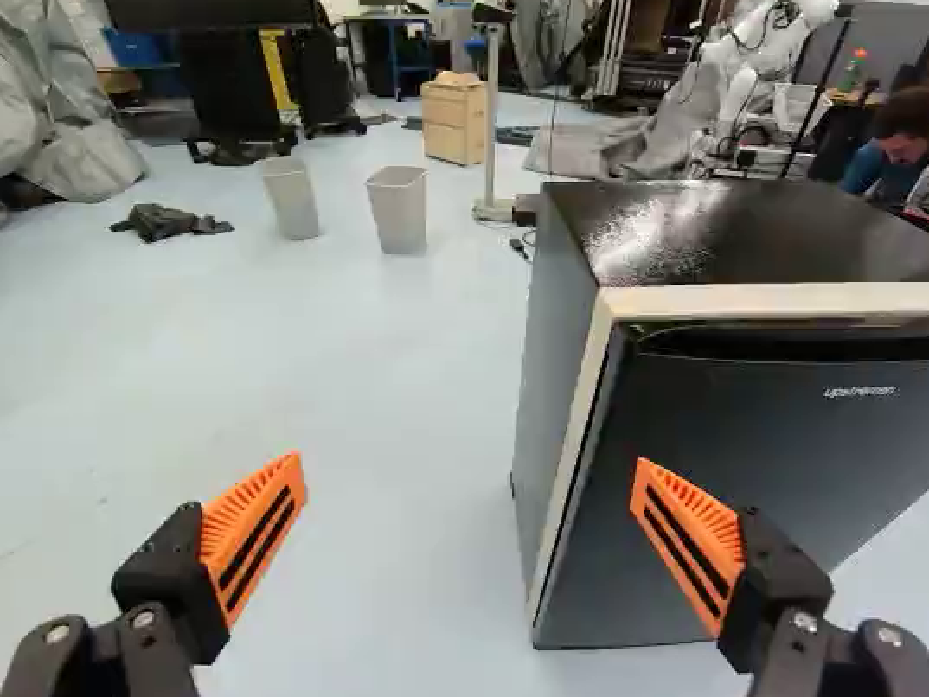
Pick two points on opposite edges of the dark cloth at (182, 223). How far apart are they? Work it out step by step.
Actual size ≈ 71.1 cm
Opposite edges: (113, 223), (230, 223)
Apparent size = 230 − 113 = 117 px
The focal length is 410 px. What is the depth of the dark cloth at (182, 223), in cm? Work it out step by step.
Distance = focal length × actual size / apparent size = 410 × 71.1 / 117 = 249.2 cm
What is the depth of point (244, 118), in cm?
350.3
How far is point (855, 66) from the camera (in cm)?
215.9
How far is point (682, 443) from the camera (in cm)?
41.7
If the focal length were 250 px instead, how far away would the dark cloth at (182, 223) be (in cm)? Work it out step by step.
Distance = focal length × actual size / apparent size = 250 × 71.1 / 117 = 151.9 cm
